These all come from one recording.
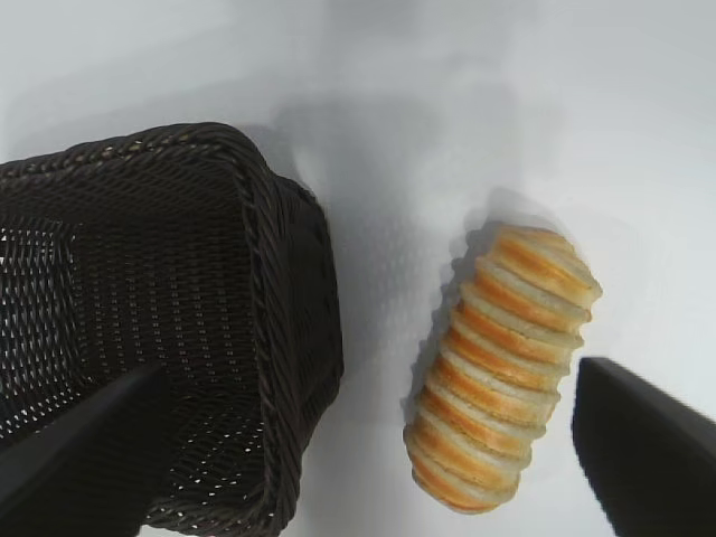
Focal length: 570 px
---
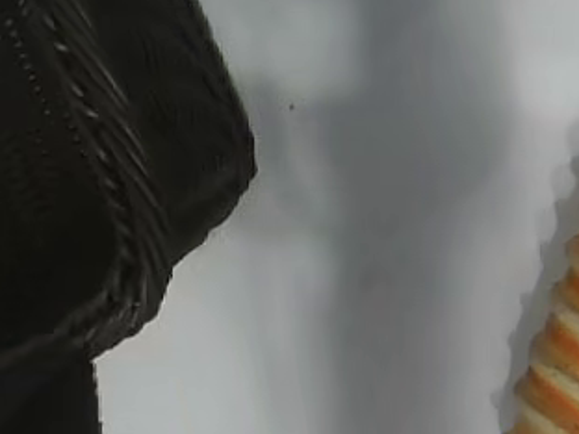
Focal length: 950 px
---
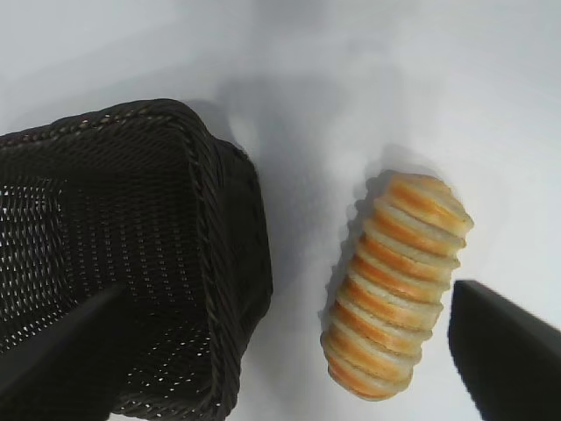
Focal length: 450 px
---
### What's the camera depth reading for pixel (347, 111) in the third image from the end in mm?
338

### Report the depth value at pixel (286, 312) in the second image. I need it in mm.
363

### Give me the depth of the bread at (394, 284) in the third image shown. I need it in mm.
257

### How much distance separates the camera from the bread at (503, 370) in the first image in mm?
258

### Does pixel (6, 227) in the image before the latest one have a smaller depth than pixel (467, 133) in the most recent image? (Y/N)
N.

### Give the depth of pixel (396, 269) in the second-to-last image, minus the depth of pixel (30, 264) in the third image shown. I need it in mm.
-52

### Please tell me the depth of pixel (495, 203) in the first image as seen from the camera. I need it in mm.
304

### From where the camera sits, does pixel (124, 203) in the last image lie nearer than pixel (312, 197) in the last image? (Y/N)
N.

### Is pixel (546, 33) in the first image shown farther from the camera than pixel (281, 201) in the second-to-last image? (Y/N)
N.

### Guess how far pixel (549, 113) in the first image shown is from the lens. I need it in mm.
293

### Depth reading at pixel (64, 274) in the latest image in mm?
406

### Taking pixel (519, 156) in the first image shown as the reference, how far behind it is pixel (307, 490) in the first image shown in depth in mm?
45

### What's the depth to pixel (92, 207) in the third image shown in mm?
390

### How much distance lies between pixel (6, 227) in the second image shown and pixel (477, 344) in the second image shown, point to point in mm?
198

